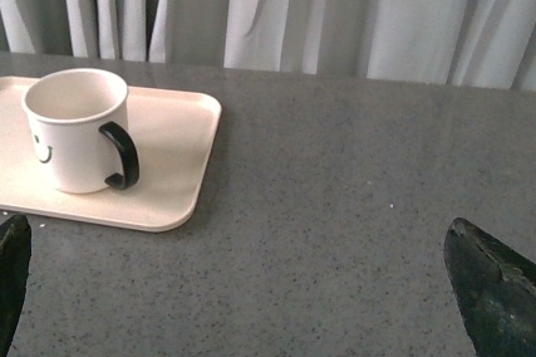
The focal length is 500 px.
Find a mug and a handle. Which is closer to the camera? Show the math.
Mug: at (75, 107), depth ≈ 49.3 cm
Handle: at (123, 181), depth ≈ 43.6 cm
Depths: 43.6 < 49.3
Closer to the camera: handle
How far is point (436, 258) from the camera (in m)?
0.402
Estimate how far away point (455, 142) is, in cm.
53.9
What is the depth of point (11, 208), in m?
0.448
